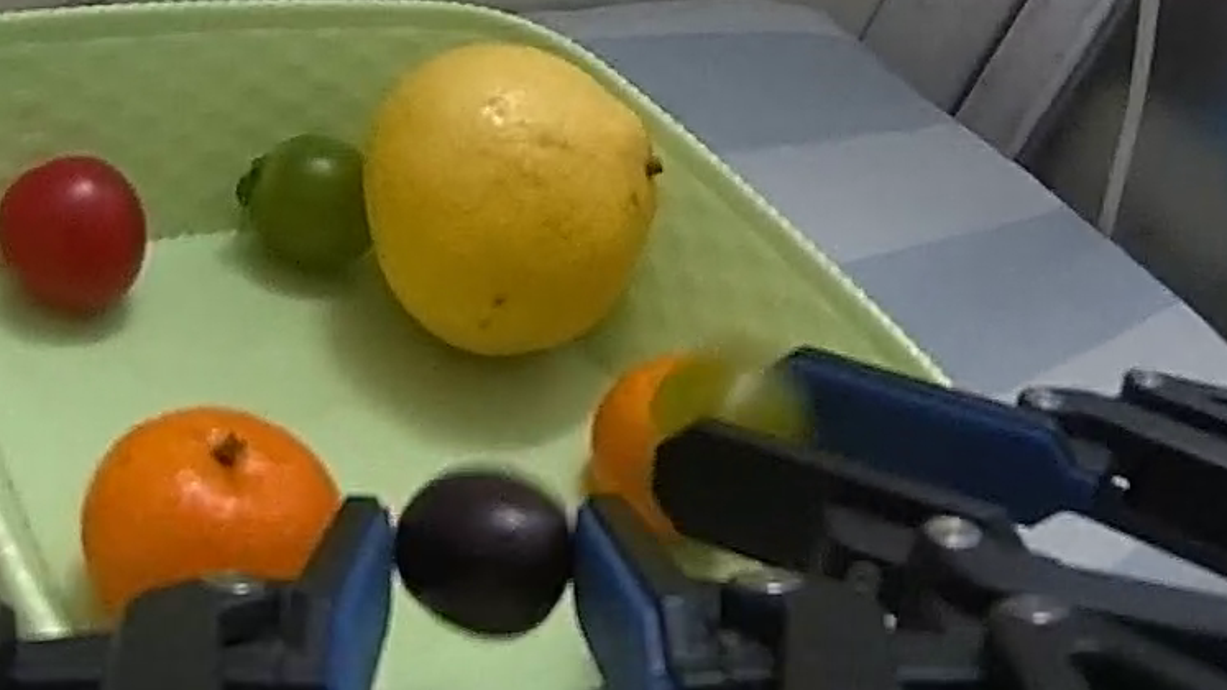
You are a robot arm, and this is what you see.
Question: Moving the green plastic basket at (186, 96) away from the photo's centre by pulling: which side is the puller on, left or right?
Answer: left

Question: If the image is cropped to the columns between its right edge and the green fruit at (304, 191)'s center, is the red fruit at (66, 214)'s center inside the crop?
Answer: no

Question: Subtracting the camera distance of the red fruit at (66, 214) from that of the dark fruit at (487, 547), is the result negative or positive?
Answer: negative

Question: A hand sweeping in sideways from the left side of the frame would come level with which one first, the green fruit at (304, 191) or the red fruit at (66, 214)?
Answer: the red fruit

